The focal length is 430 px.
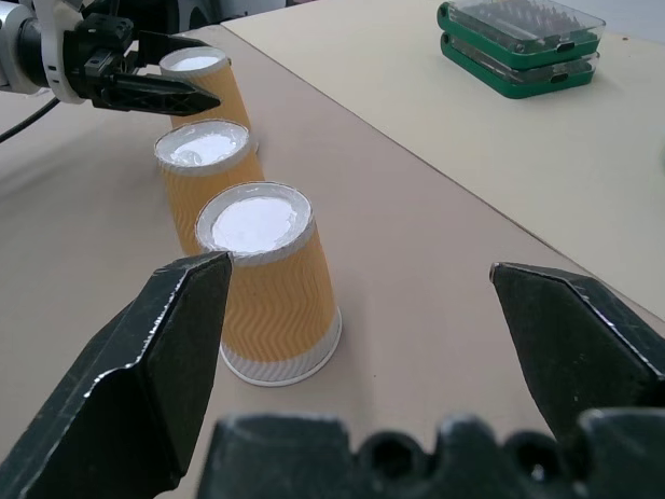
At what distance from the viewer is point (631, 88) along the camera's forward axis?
17.41 inches

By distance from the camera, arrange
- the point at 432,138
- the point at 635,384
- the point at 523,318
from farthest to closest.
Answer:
1. the point at 432,138
2. the point at 523,318
3. the point at 635,384

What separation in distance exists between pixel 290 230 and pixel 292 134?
0.258 metres

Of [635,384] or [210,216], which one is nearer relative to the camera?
[635,384]

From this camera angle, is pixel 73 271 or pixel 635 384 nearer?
pixel 635 384

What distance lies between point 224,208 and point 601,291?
0.514 ft

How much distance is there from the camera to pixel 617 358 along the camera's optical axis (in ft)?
0.209

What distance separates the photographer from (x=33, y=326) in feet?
0.837

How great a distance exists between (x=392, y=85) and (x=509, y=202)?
232 millimetres

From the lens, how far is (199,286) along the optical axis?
79mm

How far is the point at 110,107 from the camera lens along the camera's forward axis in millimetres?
299

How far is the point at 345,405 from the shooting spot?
21.2cm

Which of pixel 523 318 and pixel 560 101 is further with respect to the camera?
pixel 560 101

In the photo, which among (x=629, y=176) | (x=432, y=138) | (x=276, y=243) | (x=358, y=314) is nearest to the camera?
(x=276, y=243)

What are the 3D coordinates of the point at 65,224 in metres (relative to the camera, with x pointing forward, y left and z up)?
(0.324, 0.204, 0.019)

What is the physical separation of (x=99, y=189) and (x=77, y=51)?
4.41 inches

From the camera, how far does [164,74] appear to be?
0.318 meters

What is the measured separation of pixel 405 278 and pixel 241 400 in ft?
0.397

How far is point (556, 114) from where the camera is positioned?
41.2 cm

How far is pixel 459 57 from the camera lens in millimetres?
502

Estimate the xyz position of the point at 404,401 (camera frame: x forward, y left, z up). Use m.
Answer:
(0.212, -0.036, -0.075)

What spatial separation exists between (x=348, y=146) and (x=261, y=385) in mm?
245

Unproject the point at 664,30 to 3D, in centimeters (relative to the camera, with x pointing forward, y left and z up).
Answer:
(52.0, -41.0, 27.0)
